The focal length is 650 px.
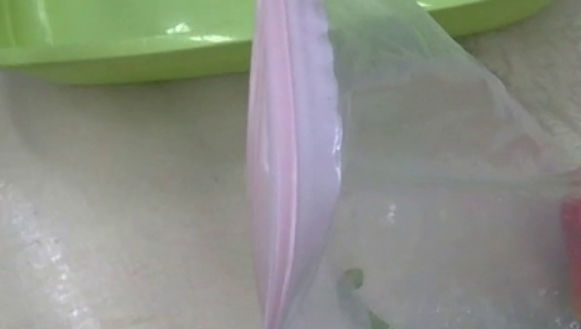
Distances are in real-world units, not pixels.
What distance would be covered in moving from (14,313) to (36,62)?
0.14 metres

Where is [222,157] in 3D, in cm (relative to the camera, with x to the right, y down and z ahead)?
(-3.7, -0.3, 35.0)

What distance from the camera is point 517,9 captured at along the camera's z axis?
30.3cm

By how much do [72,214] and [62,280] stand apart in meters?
0.04

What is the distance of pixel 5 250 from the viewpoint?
350 millimetres

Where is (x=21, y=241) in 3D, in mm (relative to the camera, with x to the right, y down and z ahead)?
(-148, 42, 350)

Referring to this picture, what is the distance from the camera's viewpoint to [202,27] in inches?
14.65

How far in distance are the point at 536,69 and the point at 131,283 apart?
23.9 cm

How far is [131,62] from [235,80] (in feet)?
0.26

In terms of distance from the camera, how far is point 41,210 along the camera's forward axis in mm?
355

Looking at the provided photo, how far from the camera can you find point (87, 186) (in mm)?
355

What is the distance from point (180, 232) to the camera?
0.34 meters

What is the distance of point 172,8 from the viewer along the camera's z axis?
37.9 cm

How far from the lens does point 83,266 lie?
34.2 centimetres

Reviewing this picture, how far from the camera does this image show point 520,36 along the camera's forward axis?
351 mm

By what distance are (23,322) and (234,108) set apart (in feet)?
0.53

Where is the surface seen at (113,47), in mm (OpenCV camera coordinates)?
(-78, -51, 286)
